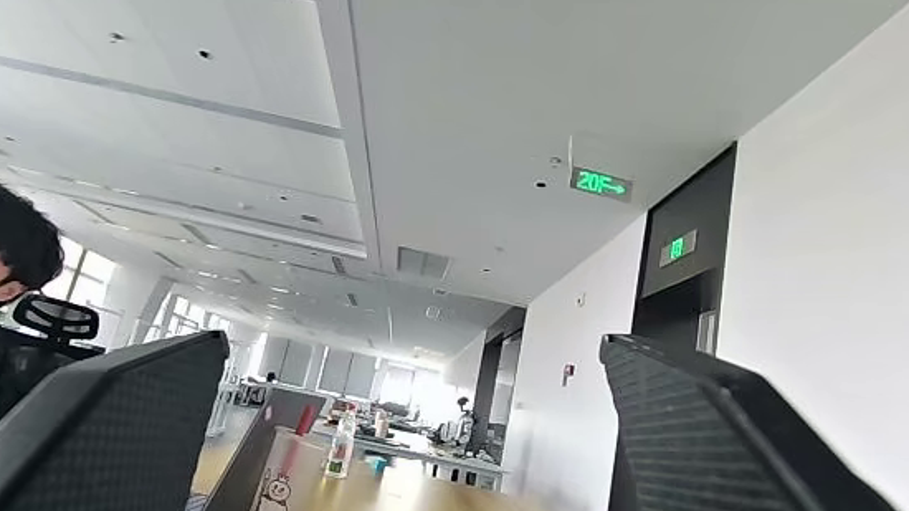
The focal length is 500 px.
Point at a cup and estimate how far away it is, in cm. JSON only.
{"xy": [295, 460], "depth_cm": 68.7}
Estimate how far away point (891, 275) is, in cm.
145.9
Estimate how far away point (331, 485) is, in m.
1.28
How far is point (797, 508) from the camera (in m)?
0.05
